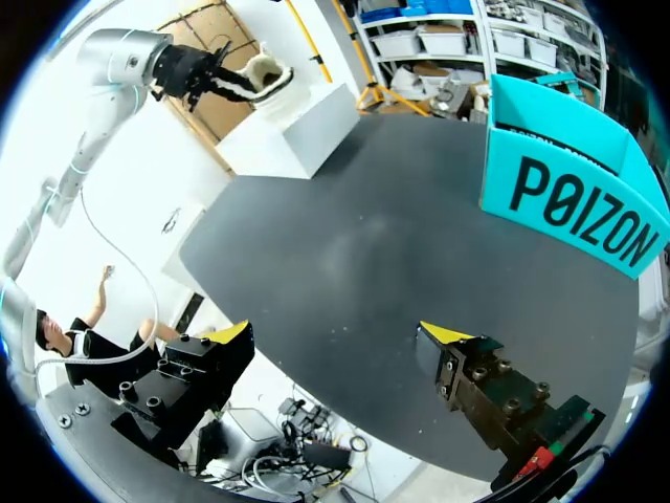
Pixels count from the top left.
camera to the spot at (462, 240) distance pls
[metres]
approx. 0.297 m
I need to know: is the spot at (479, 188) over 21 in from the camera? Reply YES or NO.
NO
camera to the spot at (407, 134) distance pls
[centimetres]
approx. 48.2 cm
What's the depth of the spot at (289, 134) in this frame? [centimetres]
approx. 42.3 cm
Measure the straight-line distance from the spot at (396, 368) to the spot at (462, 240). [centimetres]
approx. 20.6 cm
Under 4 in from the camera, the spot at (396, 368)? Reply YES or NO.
NO
